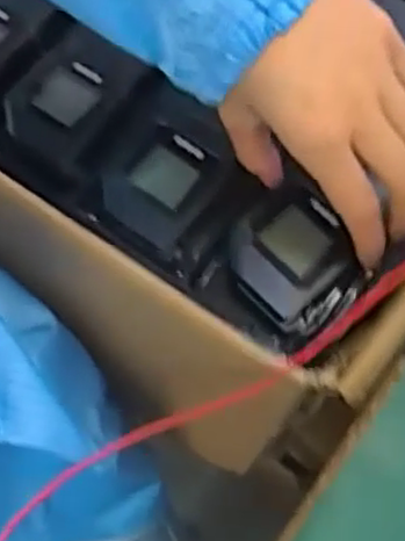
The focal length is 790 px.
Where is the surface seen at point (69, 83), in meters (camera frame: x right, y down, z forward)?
(-0.074, -0.102, 0.440)

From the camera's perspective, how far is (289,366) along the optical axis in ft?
1.163

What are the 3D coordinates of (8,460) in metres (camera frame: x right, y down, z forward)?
(-0.091, 0.089, 0.361)

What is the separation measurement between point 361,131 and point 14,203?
0.169m

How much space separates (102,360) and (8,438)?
9.7 centimetres

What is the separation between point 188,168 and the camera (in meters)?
0.423

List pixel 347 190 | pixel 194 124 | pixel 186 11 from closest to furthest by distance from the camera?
pixel 186 11 → pixel 347 190 → pixel 194 124

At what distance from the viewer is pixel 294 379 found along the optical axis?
35.2 cm

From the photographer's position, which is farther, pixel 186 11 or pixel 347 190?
pixel 347 190

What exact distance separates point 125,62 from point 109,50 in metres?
0.011

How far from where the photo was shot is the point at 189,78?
14.77 inches

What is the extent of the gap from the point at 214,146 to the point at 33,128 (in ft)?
0.326

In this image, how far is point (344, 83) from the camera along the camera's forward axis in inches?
13.42

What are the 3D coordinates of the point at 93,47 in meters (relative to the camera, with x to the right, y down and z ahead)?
(-0.060, -0.121, 0.439)

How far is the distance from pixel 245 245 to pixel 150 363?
0.257 feet

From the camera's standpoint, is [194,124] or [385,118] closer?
[385,118]

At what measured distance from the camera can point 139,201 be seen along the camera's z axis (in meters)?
0.410

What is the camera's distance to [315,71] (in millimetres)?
340

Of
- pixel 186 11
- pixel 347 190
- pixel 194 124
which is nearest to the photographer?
pixel 186 11

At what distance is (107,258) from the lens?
1.235ft

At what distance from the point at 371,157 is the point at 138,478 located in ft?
0.717

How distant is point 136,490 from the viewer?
44.4cm
